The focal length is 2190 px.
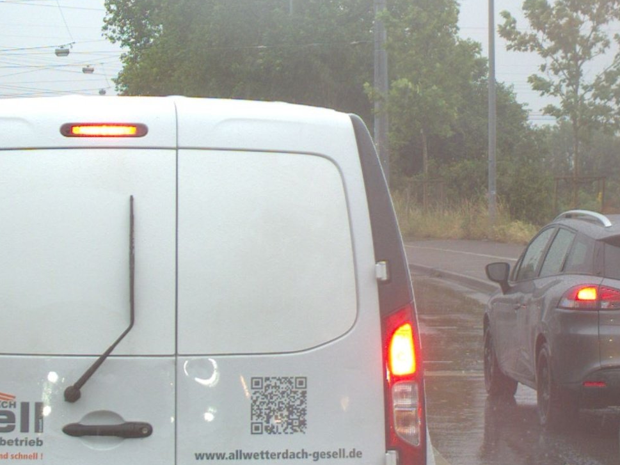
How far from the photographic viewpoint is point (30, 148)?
229 inches

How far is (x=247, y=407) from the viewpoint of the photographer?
19.0ft

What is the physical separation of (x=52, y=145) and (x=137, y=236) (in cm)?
35

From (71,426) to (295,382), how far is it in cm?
60

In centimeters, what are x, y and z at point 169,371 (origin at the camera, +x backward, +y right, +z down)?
(-575, -37, 36)

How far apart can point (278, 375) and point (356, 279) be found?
334 mm

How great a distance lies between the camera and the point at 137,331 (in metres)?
5.76

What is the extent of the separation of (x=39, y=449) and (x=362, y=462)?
2.80 ft

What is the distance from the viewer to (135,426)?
5.74m

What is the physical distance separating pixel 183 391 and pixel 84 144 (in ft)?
2.30

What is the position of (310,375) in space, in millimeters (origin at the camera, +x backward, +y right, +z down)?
(-5816, 0, 378)

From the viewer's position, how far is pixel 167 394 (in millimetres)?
5741

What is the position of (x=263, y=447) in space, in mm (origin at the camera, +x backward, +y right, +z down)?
(-5777, -122, 563)

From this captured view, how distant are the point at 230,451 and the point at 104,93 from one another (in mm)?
994

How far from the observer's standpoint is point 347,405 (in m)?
5.79

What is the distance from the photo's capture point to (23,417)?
5.75 meters

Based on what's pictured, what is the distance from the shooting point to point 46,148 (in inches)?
229

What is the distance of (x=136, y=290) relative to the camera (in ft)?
18.9
